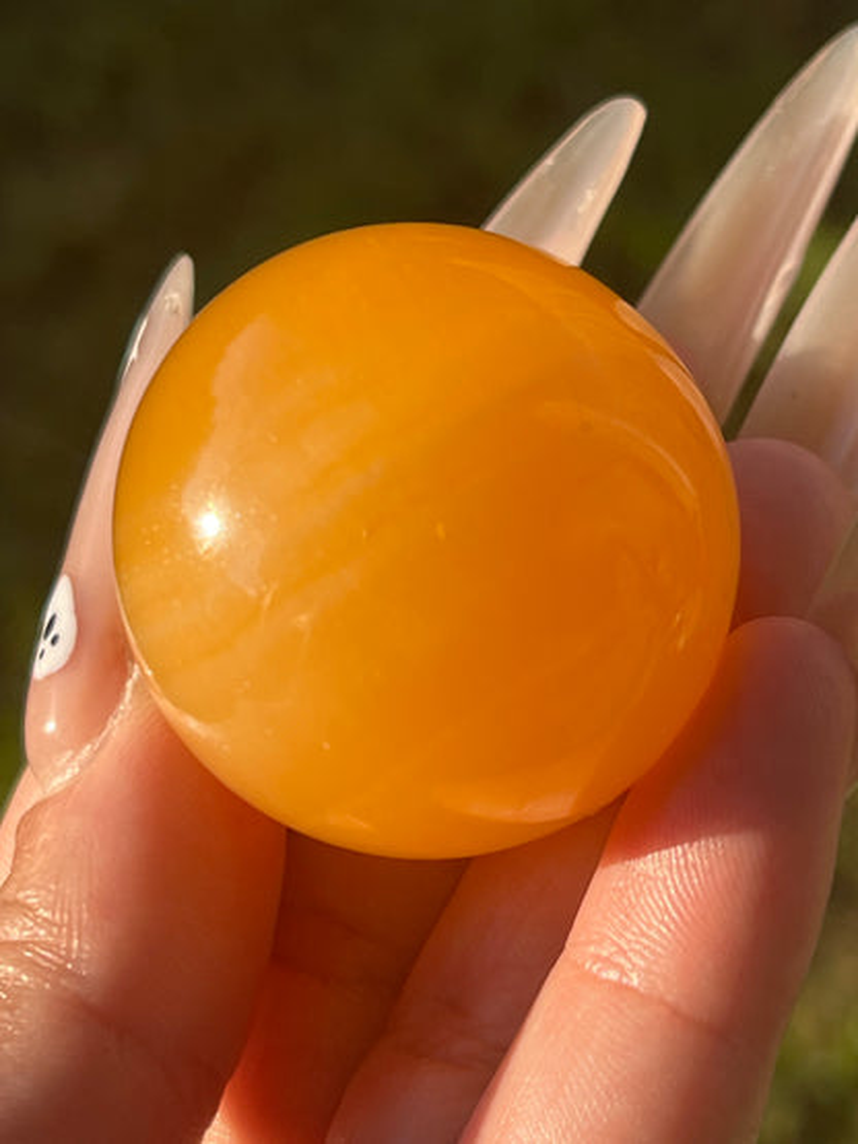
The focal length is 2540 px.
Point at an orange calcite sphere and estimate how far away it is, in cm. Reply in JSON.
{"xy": [423, 541], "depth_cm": 19.0}
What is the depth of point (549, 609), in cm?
19.1
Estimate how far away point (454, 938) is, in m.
0.218
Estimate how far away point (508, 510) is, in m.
0.190
